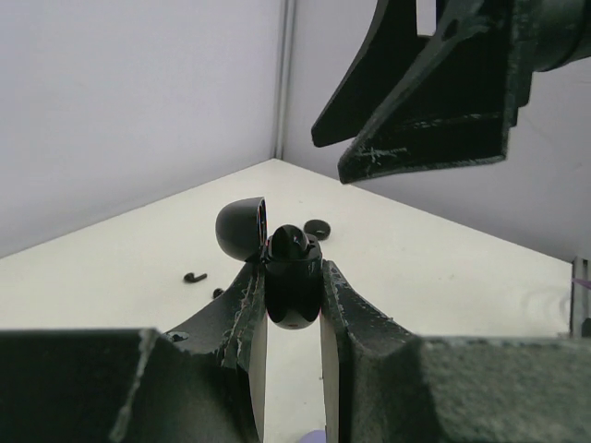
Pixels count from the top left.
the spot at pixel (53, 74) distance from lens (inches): 20.1
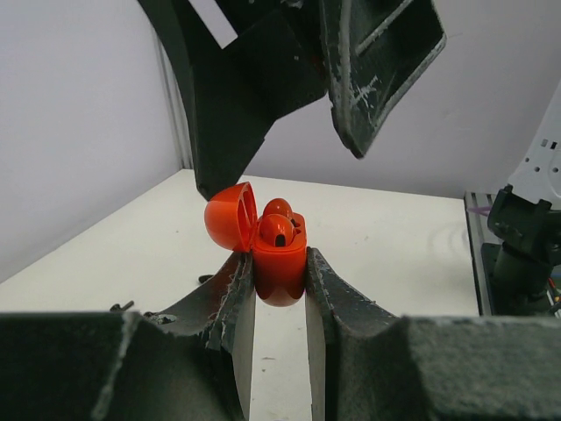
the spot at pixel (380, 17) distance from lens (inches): 5.0
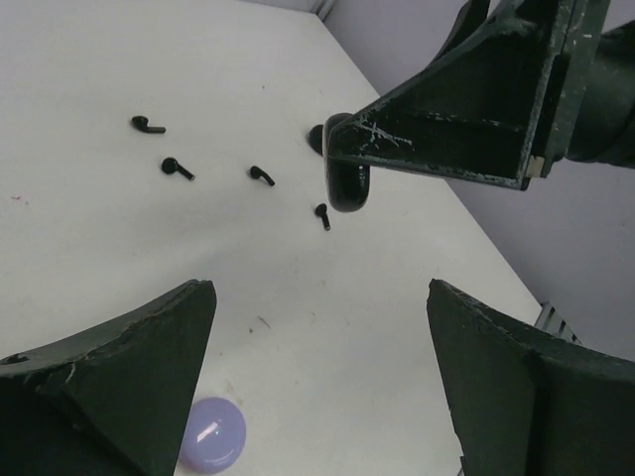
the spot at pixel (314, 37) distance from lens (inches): 28.0
